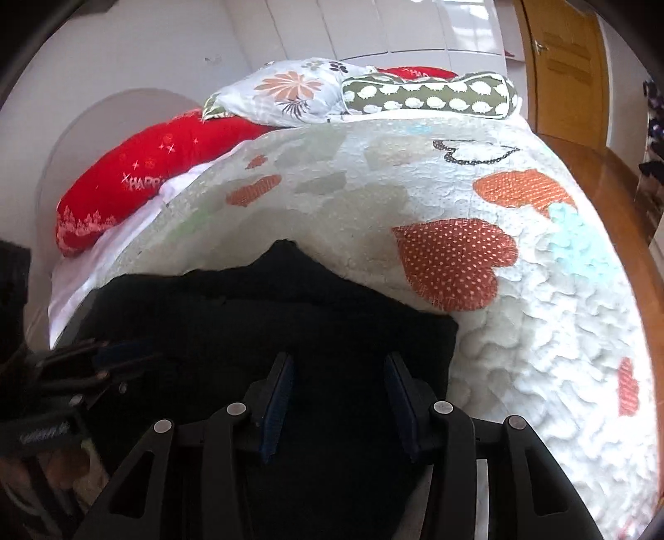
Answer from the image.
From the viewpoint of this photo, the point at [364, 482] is 3.7 in away.
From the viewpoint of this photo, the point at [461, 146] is 10.6 in away.
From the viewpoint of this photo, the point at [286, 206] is 11.0 in away.
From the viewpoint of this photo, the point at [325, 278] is 6.1 in away.
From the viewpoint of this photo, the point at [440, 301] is 5.7 in away.
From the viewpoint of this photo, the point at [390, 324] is 5.0 in away.
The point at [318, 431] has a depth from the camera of 4.3 in.
